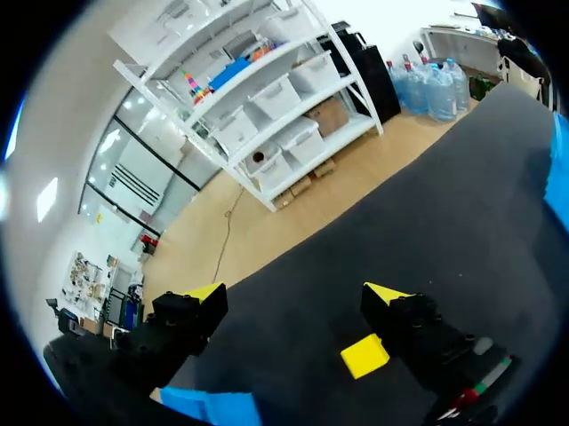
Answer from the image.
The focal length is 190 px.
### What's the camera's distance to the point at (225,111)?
1324 mm

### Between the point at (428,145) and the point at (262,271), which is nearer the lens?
the point at (262,271)

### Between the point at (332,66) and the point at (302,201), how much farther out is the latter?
519 mm

